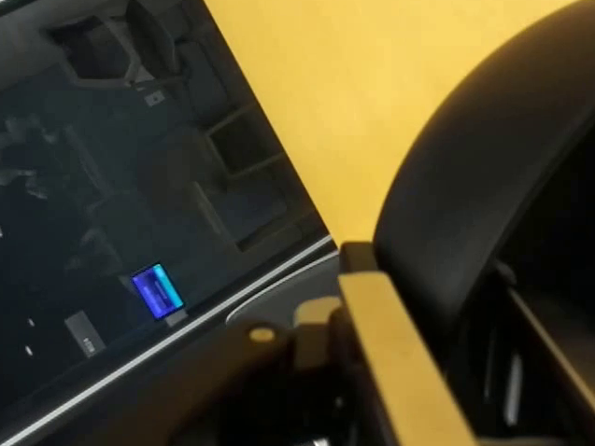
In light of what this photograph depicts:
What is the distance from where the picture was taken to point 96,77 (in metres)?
3.345

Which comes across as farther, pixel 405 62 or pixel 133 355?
pixel 133 355

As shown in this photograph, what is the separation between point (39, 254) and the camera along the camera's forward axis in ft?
10.249

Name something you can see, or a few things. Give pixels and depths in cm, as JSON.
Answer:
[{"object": "black bowl", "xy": [512, 121], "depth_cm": 12.6}]

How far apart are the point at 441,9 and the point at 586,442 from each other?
0.418m

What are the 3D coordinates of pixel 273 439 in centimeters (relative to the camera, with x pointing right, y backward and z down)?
(-0.4, -12.2, 3.8)

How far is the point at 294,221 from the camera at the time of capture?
400.6cm

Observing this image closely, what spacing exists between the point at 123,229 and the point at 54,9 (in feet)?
3.649

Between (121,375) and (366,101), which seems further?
(121,375)

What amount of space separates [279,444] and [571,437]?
48 millimetres

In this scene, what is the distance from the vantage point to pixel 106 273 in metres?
3.291

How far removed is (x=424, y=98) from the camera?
555mm

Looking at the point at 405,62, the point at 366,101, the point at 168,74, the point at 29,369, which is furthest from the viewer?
the point at 168,74

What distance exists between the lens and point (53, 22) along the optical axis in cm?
322.8

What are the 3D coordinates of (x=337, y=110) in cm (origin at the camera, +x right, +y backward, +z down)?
(4.2, -72.0, -11.9)

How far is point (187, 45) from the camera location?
11.947 ft

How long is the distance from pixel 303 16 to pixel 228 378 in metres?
0.608

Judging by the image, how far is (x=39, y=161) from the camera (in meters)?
3.154
